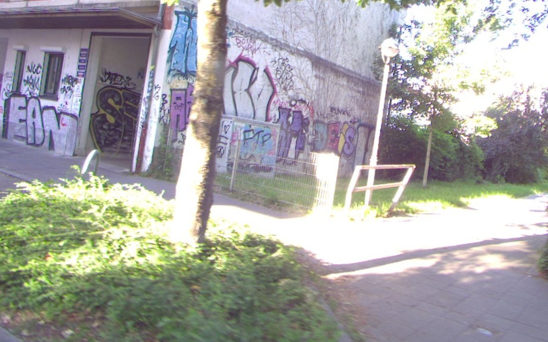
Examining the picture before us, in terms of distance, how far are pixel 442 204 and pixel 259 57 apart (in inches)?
262

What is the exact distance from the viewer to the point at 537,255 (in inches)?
314

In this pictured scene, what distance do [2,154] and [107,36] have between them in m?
3.90

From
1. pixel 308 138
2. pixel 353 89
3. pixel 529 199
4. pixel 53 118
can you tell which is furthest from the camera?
pixel 529 199

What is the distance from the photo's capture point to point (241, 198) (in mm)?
9990

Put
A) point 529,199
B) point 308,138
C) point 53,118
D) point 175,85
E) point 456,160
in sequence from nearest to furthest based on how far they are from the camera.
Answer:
point 175,85 → point 53,118 → point 308,138 → point 529,199 → point 456,160

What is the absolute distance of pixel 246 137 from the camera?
13241 mm

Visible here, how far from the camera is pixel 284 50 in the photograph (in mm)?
14750

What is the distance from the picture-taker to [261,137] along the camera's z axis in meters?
13.8

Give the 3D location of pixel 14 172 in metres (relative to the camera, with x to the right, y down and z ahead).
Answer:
(-5.39, 0.00, 10.89)

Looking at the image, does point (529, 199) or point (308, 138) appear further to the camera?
point (529, 199)

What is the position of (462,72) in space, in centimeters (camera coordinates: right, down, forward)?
(721, -363, 1740)

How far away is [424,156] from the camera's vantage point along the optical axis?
2134cm

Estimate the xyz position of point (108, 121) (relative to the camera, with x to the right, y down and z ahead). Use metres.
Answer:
(-4.69, -1.39, 14.42)

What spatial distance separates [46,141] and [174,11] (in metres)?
5.98

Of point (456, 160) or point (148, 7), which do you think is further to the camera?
point (456, 160)

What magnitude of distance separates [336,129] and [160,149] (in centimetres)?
772

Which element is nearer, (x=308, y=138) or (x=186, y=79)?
(x=186, y=79)

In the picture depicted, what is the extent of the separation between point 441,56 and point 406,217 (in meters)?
8.96

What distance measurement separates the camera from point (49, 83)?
15133 millimetres

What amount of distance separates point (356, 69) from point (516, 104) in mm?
17666

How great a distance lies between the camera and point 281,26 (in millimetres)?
14625

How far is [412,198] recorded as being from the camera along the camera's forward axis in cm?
1307
